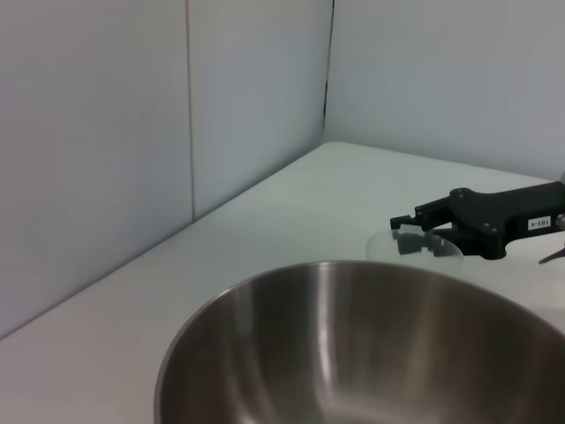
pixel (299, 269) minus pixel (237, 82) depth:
-278 millimeters
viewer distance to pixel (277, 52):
710 millimeters
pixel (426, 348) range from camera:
363 millimeters
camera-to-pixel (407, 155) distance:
844 millimeters
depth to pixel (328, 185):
723 millimeters
